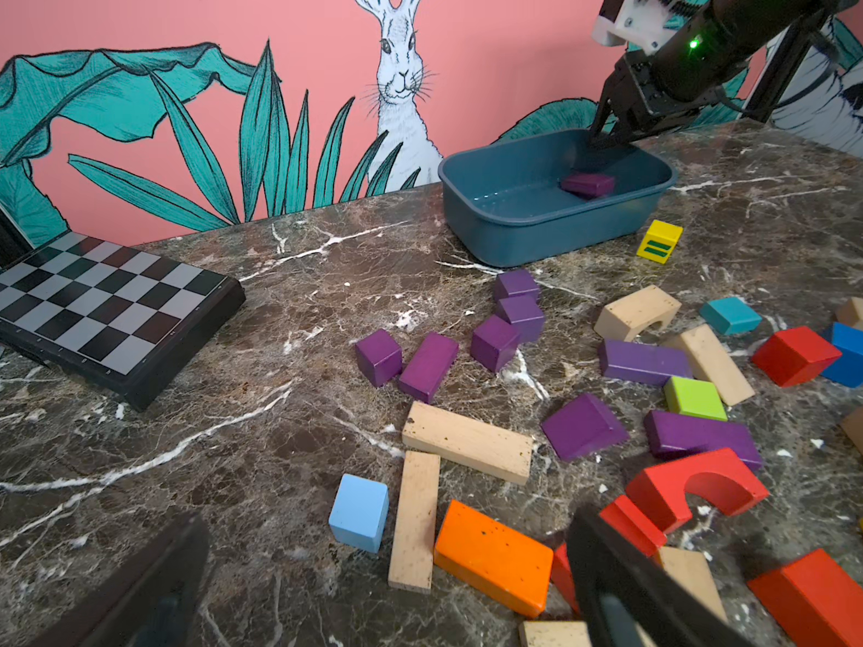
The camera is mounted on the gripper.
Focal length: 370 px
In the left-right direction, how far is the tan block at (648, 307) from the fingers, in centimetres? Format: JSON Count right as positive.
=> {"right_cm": 22.8}
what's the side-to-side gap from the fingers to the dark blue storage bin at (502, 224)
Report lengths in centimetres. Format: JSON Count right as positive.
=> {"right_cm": 11.5}
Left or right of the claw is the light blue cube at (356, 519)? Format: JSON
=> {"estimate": "left"}
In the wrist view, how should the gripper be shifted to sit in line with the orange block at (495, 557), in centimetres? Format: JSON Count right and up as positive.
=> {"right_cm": 6.0, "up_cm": -11.0}
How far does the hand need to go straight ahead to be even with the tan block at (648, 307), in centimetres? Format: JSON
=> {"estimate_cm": 22.6}
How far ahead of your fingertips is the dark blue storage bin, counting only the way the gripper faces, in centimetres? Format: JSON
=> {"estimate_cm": 29.8}
